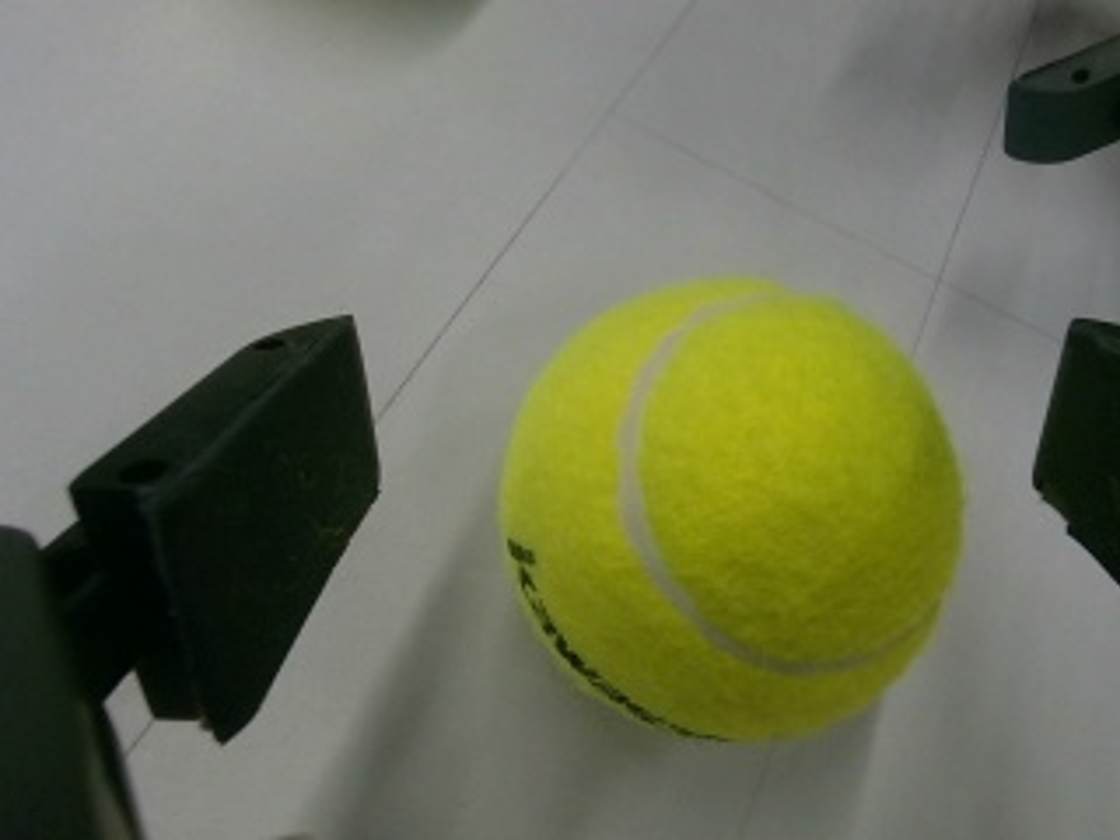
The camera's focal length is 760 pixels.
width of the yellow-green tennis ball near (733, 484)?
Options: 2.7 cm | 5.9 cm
5.9 cm
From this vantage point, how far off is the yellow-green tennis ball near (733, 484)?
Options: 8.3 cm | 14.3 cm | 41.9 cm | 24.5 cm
8.3 cm
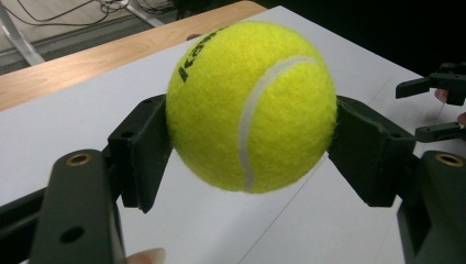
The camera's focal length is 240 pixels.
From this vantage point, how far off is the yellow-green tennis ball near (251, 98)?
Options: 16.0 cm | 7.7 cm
7.7 cm
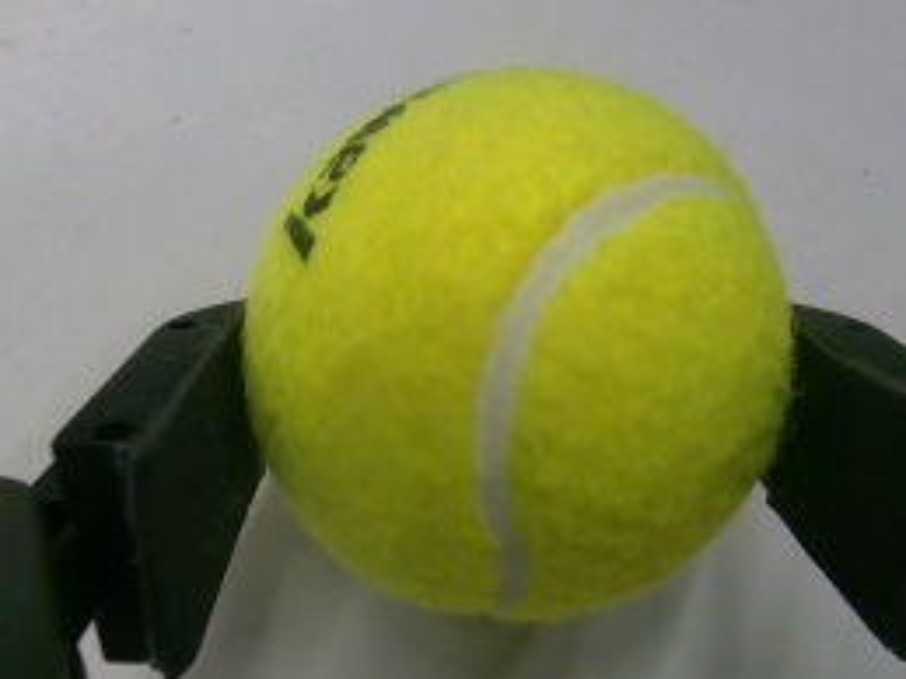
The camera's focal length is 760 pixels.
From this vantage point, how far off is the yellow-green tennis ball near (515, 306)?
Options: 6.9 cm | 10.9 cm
6.9 cm
